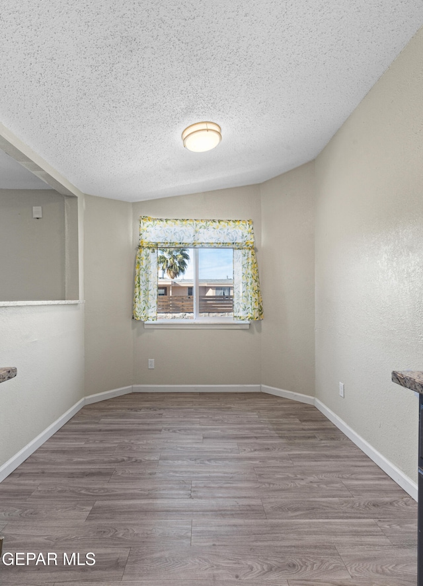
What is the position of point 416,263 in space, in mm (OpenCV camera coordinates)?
(1143, -166, 1823)

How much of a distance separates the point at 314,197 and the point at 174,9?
2.34 metres

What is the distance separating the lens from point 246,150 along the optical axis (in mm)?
2977

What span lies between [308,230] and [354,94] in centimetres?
139

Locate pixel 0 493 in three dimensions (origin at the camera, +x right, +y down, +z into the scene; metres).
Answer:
(-1.21, 1.16, 1.88)

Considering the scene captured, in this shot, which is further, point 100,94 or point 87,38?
point 100,94

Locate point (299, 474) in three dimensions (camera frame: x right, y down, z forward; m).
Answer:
(0.56, 1.16, 2.07)

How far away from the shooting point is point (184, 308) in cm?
406

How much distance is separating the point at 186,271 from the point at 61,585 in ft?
10.2

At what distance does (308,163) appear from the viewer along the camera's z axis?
3.47m

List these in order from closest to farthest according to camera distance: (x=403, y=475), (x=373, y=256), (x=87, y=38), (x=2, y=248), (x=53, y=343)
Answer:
(x=87, y=38)
(x=403, y=475)
(x=373, y=256)
(x=53, y=343)
(x=2, y=248)

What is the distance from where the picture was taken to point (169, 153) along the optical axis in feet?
9.29

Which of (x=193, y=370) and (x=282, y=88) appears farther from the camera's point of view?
(x=193, y=370)

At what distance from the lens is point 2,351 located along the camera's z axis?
213 cm

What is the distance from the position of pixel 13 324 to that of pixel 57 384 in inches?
34.1

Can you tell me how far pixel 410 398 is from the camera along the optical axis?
1.87 meters

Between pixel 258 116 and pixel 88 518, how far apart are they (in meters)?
2.76

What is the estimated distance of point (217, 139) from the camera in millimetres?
2523

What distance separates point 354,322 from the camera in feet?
8.41

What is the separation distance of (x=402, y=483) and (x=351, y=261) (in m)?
1.53

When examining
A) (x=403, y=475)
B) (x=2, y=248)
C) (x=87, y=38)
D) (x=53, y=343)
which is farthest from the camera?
(x=2, y=248)

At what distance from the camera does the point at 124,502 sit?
1799 millimetres
